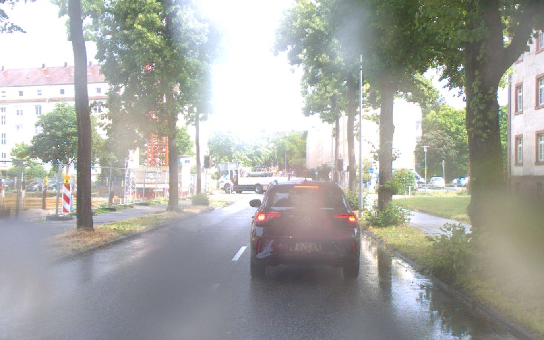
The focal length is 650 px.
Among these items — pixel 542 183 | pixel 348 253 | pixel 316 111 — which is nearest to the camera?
pixel 348 253

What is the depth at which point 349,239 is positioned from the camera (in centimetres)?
984

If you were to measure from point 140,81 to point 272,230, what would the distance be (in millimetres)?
21398

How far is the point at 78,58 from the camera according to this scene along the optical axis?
16.8 m

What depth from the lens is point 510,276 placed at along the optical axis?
9.01m

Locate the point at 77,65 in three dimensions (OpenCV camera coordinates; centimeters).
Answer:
(-489, -250, 1678)

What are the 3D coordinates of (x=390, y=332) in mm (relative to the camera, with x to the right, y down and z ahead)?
(1757, 2307, 9526)

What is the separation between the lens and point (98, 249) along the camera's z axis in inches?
616

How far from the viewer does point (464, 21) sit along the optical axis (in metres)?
10.2

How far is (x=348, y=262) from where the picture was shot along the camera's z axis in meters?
9.74

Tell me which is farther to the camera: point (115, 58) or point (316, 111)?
point (316, 111)

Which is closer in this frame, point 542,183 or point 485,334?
point 485,334

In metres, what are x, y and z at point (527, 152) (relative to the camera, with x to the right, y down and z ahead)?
(16.66, -1.12, 41.58)

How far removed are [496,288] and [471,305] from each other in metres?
0.56

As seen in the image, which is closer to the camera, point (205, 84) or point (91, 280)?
point (91, 280)

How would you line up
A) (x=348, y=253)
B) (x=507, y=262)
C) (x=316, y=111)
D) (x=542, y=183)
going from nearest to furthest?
(x=507, y=262) < (x=348, y=253) < (x=542, y=183) < (x=316, y=111)

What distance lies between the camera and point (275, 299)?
9.69 metres

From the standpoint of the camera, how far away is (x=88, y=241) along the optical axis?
52.5ft

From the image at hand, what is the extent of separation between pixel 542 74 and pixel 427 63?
2129cm

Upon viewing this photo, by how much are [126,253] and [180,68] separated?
46.2 feet

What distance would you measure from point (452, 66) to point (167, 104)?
12.0m

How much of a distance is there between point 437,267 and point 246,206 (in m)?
3.01

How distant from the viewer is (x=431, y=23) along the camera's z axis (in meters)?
10.5
